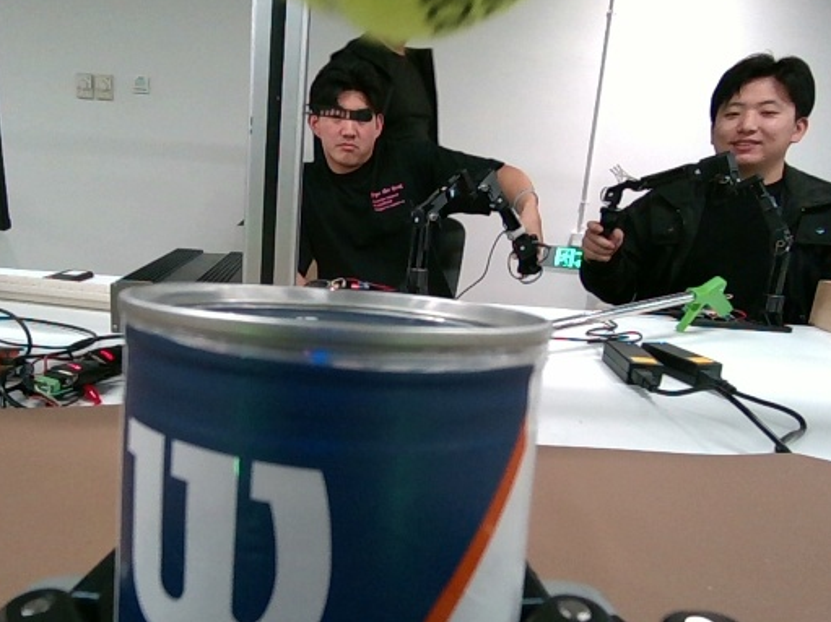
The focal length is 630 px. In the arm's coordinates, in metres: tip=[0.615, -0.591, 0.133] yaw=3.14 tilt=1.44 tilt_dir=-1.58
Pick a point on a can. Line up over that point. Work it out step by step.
Can: at (327, 491)
Spot straight below the gripper: (324, 556)
Gap right in the picture ≈ 0.001 m
Gap up in the picture ≈ -0.071 m (measured parallel to the ground, though from here the point appears above the landing spot)
Picture right, in the arm's axes = (cos(yaw), sin(yaw)) = (cos(3.14), sin(3.14)) = (-1.000, 0.002)
Picture up, in the arm's axes = (-sin(yaw), cos(yaw)) = (-0.002, -1.000)
Move = gap right × picture right + gap up × picture up = 0.001 × (-1.000, 0.002) + (-0.071) × (-0.002, -1.000) = (-0.001, 0.071) m
Goal = tip + move = (0.615, -0.591) + (-0.001, 0.071) = (0.614, -0.520) m
Distance to move = √((-0.001)² + 0.071²) = 0.071 m
Lined up already (within 0.02 m)? 0.071 ≥ 0.02, so no
